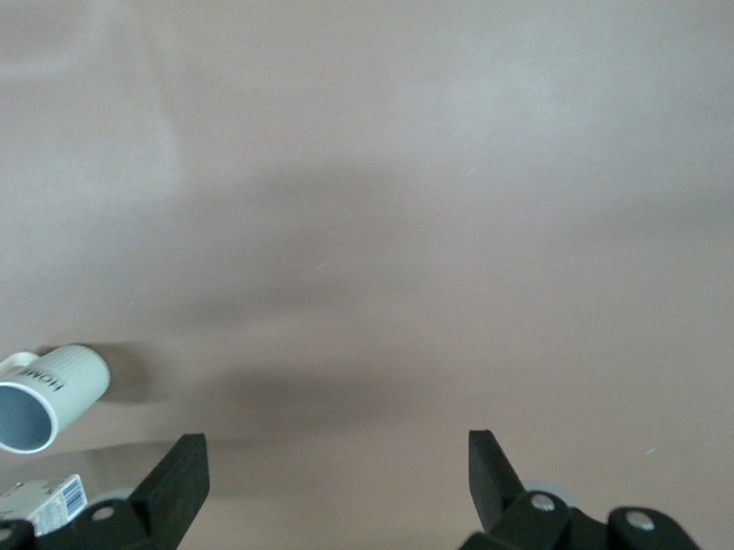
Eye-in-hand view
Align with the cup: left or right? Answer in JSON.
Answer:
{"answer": "left"}
